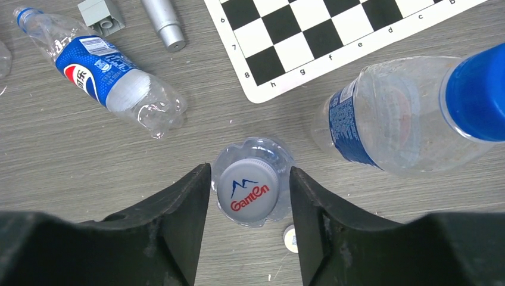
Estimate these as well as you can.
**To carry something from the white cap seen at (248, 186) over to the silver cylindrical bar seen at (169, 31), which direction in the camera image does the arm travel, left or right?
[A] right
[B] left**
B

**Suppose the silver cylindrical bar and the white cap seen at (248, 186) swapped spots. In the image, which side of the white cap seen at (248, 186) would the silver cylindrical bar then be on: left or right?
[A] right
[B] left**
A

**On which side should I place a label so it stays clear of the bottle seen at (137, 96), left or right?
[A] right
[B] left**
A

